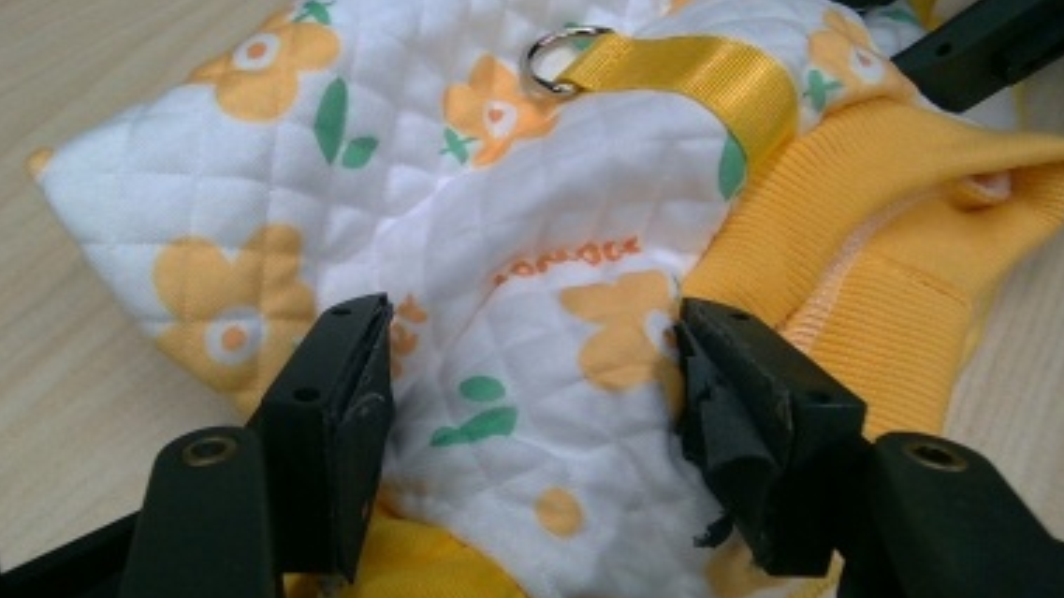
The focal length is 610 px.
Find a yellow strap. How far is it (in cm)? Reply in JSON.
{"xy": [717, 68], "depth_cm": 10.0}
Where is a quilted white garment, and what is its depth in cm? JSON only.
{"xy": [352, 167], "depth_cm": 10.2}
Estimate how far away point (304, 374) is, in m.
0.073
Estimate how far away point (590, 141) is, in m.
0.098
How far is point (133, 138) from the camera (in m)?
0.091
